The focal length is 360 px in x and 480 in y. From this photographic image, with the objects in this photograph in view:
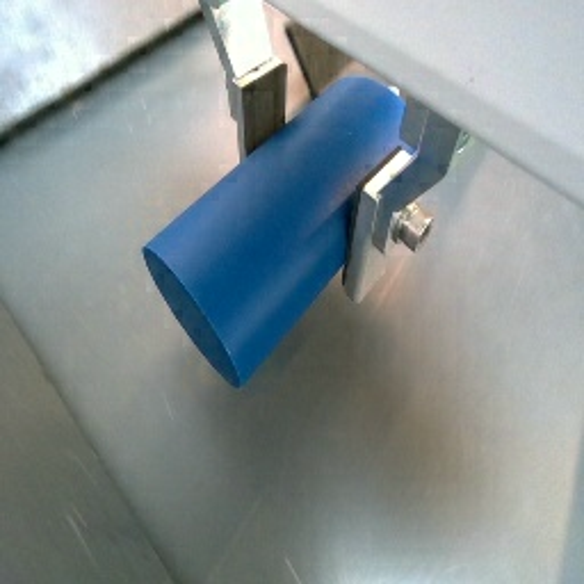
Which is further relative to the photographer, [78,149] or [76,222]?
[78,149]

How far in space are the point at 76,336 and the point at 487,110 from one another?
0.572 feet

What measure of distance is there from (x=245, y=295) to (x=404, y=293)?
9.6 cm

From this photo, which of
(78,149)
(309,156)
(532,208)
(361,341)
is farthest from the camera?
(78,149)

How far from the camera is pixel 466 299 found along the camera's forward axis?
0.173m

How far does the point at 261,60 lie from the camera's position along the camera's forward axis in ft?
0.472

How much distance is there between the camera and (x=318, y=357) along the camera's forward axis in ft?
0.522

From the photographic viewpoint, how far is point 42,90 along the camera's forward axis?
0.822ft

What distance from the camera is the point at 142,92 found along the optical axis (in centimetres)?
27.3

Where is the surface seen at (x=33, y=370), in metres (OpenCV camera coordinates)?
(-0.104, 0.024, 0.146)

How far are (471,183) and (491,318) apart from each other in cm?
7.6

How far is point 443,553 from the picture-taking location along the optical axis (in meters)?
0.122

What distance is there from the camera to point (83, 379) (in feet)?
0.511

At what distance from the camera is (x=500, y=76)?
0.058m

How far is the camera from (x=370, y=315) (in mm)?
169

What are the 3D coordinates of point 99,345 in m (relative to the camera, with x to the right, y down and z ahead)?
(-0.086, 0.018, 0.164)

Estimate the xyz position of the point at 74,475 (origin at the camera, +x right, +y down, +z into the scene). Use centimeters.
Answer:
(-7.2, 4.7, 12.1)

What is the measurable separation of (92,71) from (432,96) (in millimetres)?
285

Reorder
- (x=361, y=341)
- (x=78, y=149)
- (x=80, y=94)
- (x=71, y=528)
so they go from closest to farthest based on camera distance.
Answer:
(x=71, y=528) → (x=361, y=341) → (x=78, y=149) → (x=80, y=94)

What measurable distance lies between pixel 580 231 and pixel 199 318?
20.7 centimetres

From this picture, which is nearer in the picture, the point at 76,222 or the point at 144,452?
the point at 144,452

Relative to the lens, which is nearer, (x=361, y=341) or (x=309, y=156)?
(x=309, y=156)

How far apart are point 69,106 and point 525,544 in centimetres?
33.1
